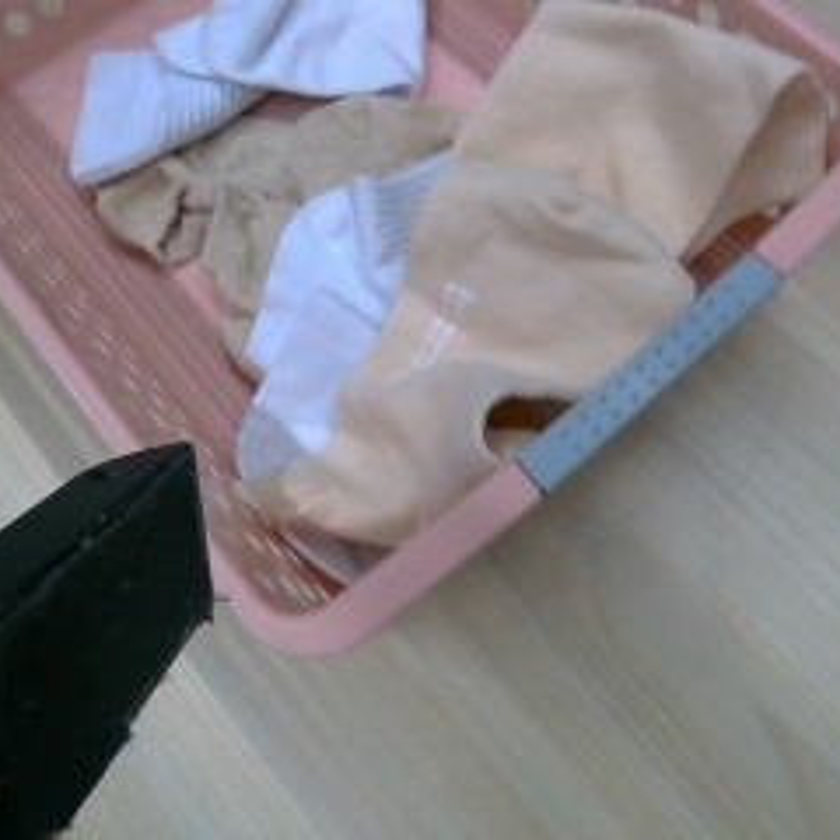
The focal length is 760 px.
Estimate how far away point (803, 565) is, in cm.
24.1
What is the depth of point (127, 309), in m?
0.273
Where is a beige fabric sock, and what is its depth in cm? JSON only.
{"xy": [645, 131], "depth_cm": 23.7}
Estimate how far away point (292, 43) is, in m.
0.288
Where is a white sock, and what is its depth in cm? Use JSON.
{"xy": [334, 285], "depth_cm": 25.0}
